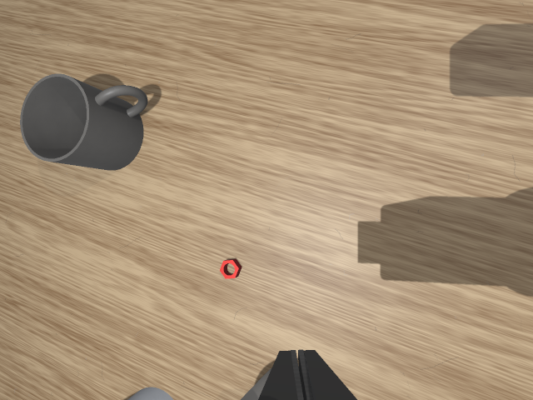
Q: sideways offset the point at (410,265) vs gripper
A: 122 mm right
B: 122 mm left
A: A
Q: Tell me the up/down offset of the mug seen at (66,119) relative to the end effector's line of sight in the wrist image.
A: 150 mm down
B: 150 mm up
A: B
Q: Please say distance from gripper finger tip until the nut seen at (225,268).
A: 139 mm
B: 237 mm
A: B
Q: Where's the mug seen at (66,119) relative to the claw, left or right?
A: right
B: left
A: B
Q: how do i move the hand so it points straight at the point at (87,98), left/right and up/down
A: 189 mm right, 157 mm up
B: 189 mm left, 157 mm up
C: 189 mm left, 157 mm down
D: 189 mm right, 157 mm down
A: B
